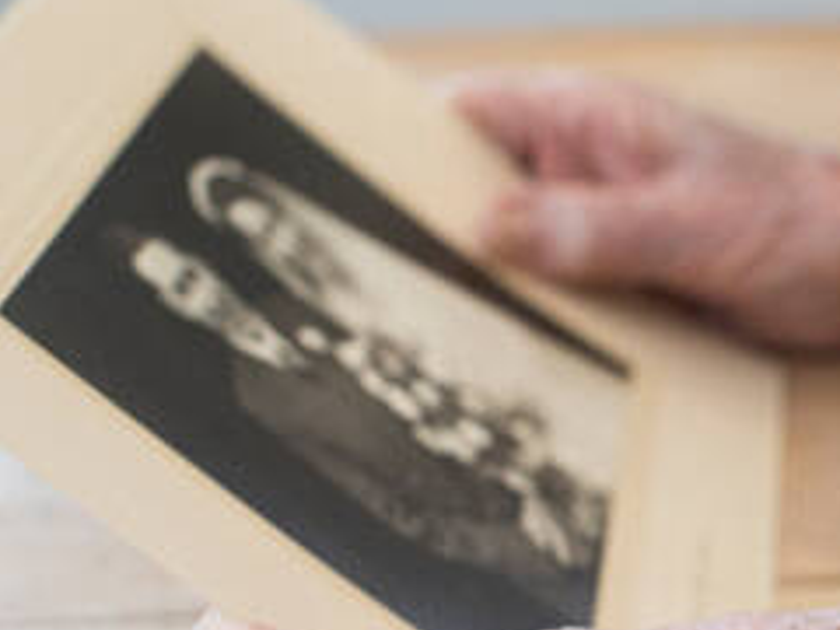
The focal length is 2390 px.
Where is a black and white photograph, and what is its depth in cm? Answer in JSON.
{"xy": [337, 369], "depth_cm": 39.3}
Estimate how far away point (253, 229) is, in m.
0.407
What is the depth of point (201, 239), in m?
0.394
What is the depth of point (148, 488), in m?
0.344
